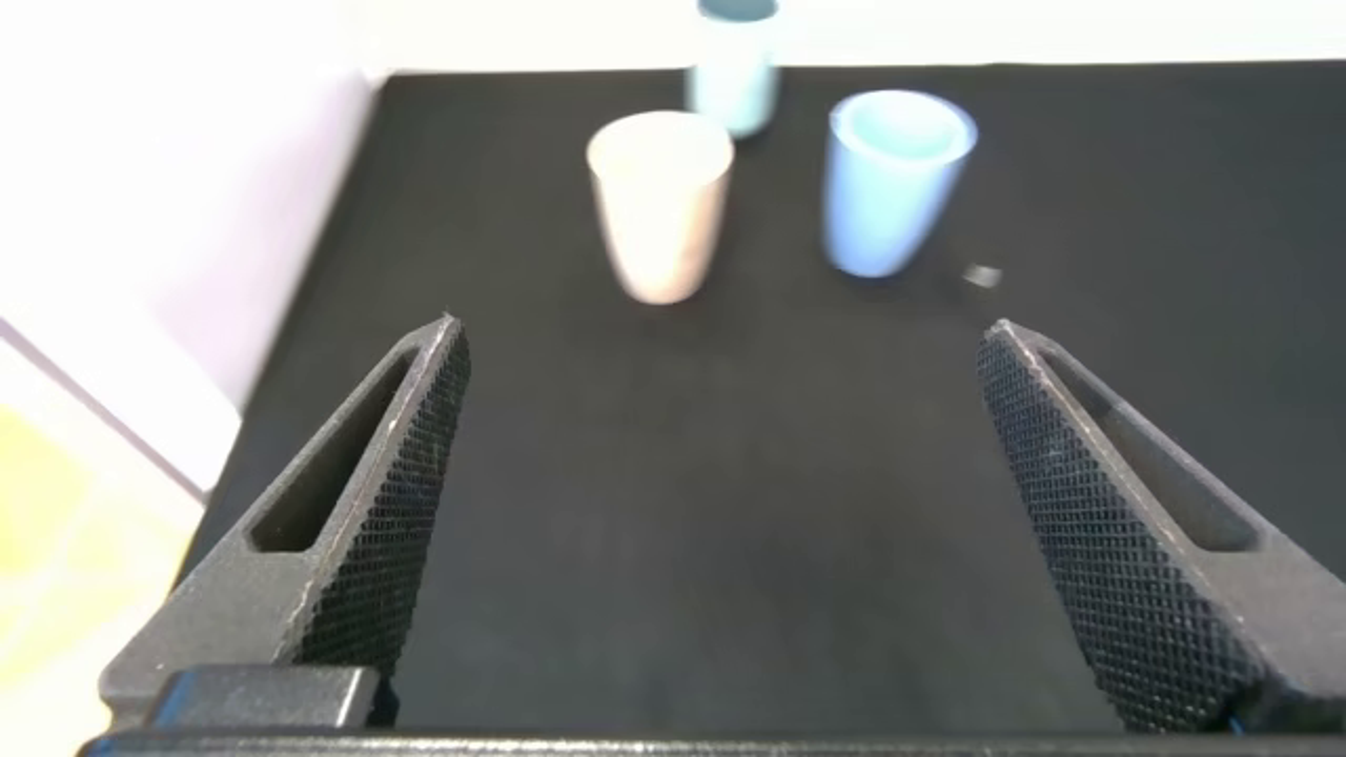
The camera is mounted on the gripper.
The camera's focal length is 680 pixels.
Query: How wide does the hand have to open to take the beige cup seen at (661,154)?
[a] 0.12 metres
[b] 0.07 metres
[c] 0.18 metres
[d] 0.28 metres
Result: [b]
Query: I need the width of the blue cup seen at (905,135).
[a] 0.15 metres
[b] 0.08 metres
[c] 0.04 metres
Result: [b]
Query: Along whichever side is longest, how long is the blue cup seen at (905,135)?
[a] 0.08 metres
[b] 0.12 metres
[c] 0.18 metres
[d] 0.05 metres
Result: [b]
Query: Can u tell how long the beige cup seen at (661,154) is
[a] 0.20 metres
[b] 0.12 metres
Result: [b]
